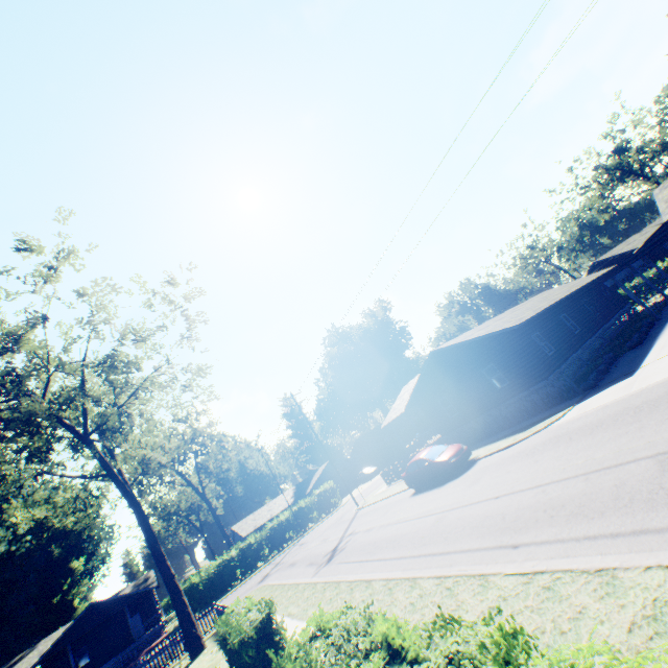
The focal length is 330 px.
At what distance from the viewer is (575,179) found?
5269cm

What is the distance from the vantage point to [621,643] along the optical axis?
3.94m

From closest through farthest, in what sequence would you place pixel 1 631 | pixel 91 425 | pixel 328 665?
pixel 328 665 < pixel 91 425 < pixel 1 631

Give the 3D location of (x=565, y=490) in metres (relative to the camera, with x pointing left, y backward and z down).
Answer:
(-5.87, -8.48, 3.96)

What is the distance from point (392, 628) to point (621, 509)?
559cm

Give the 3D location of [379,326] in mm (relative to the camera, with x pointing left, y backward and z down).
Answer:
(-10799, -79438, -1862)

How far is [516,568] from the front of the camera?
658 cm

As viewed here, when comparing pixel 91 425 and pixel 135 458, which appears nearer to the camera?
pixel 91 425

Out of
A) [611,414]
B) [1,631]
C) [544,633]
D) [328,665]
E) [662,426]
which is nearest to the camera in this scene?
[328,665]

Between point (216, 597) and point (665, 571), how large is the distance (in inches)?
1602

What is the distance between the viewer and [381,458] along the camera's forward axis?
59.4 m

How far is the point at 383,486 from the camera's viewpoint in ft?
101

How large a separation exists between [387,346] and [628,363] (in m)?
59.0

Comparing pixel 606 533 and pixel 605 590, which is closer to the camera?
pixel 605 590

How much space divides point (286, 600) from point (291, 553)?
52.1 feet

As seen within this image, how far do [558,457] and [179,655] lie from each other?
76.1 ft

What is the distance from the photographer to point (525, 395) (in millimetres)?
20906

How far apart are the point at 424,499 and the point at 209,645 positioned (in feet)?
45.1

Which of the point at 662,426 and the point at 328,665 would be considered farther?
the point at 662,426

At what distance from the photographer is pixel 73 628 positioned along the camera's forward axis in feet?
110

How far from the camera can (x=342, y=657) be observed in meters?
4.12

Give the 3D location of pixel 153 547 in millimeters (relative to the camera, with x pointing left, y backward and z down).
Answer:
(10225, -18969, 12122)

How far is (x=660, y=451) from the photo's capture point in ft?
24.1
